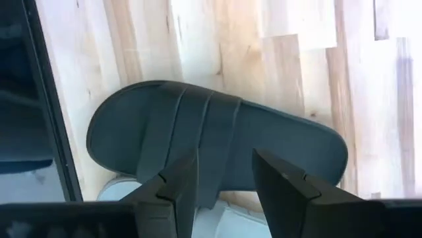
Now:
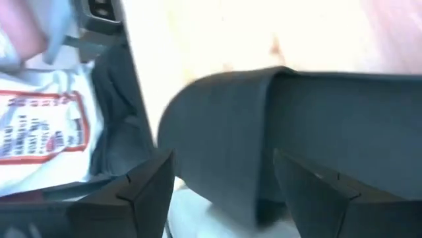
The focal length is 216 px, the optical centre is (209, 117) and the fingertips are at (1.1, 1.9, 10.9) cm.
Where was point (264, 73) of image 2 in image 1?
[230, 99]
